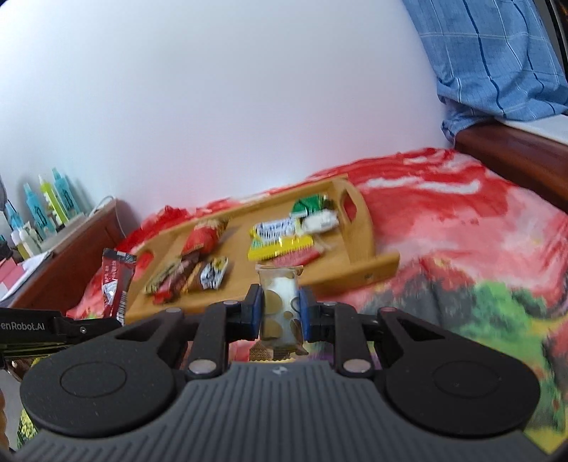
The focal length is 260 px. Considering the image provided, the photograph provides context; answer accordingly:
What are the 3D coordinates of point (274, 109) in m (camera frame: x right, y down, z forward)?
(-0.015, -0.275, 0.586)

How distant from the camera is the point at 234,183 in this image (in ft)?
2.24

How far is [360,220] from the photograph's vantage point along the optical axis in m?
0.28

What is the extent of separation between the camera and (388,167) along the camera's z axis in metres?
0.50

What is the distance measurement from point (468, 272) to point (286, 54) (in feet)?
1.85

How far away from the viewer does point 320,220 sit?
0.32 m

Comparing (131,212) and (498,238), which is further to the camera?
(131,212)

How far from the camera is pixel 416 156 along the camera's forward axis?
1.705 feet

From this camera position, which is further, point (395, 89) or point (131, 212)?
point (131, 212)

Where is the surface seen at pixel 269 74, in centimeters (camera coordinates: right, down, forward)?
(-2.7, -35.2, 54.6)

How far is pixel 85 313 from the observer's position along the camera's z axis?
1.249ft

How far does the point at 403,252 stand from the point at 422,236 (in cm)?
3.4

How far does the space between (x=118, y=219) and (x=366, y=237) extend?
0.81m

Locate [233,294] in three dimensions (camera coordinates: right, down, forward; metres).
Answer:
(-0.046, 0.066, 0.249)

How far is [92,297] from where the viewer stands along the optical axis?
0.43 meters

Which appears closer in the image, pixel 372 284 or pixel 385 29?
pixel 372 284

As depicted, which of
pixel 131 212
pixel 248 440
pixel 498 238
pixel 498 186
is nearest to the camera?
pixel 248 440

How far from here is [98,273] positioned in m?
0.55

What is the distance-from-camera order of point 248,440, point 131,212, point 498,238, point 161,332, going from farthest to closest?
point 131,212, point 498,238, point 161,332, point 248,440

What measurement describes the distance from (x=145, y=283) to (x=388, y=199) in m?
0.39

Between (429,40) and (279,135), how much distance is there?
0.43 m

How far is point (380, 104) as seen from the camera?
0.55m

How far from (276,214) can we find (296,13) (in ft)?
1.55
